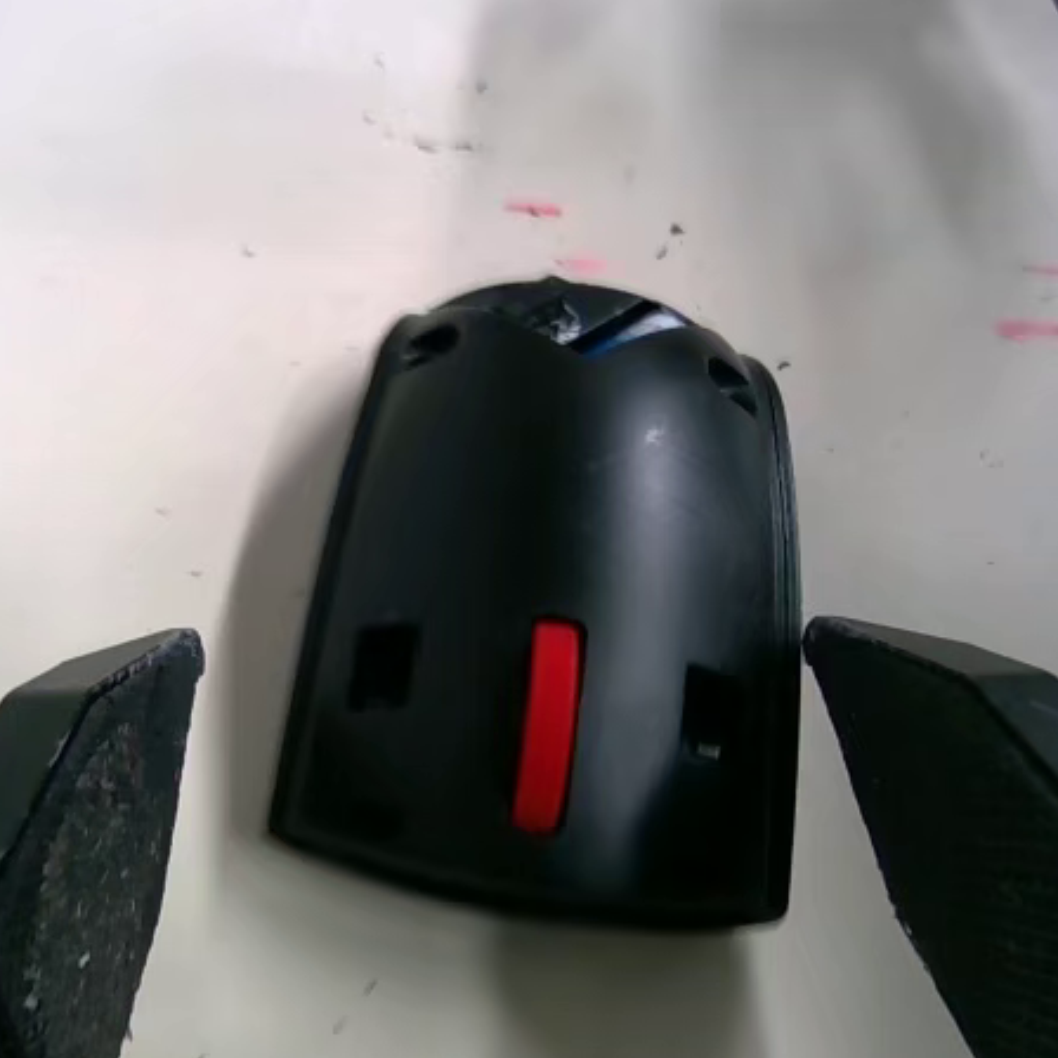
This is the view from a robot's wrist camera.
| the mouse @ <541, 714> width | 0.060 meters |
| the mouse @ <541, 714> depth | 0.098 meters |
